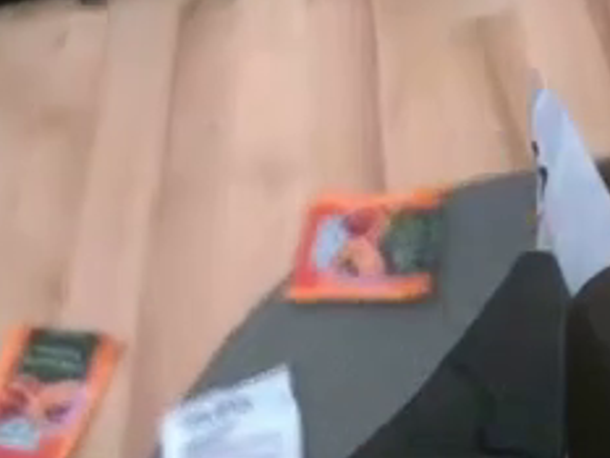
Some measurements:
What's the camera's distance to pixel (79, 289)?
Pixel (79, 289) sits about 50.3 centimetres away.
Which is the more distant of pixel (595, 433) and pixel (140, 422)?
The farther one is pixel (140, 422).
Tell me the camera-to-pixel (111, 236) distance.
Roughly 51.8 centimetres.
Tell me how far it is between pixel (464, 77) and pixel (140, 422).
approx 25.6 centimetres
